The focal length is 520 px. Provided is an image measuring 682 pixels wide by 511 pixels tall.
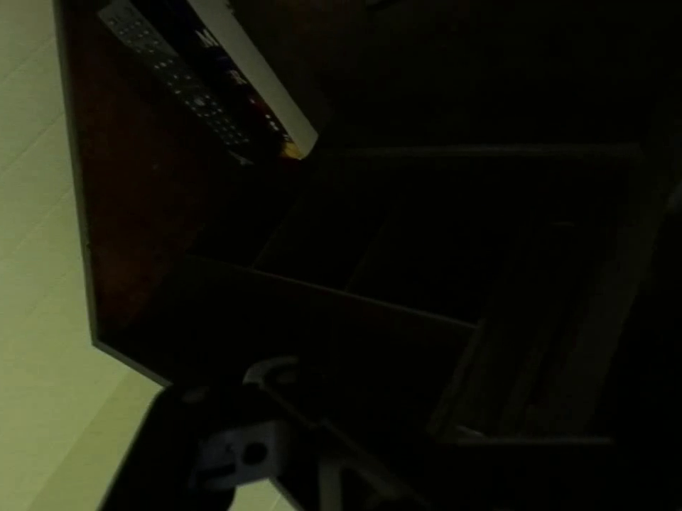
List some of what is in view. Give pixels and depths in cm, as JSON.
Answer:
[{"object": "remote control", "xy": [173, 74], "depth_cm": 44.0}]

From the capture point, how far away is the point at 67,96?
1.556 ft

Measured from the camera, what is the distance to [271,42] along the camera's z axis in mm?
425

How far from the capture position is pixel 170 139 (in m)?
0.53

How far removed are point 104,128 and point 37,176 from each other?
0.40 metres

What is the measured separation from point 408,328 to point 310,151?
0.809ft

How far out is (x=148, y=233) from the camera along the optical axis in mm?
528

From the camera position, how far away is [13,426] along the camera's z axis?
83.0 cm

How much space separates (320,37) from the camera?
1.268ft

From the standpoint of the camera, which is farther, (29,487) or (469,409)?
(29,487)

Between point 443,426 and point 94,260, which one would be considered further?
point 94,260

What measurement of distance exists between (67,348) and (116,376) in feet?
0.33

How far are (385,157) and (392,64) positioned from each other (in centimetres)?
9.8

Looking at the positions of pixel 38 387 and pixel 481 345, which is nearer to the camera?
pixel 481 345

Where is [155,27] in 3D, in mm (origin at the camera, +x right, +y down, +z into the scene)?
(-136, -169, 400)

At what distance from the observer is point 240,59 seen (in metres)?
0.43

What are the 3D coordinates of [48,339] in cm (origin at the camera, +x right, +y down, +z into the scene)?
(-45.1, 13.1, 84.8)

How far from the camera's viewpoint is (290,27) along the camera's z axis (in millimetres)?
396
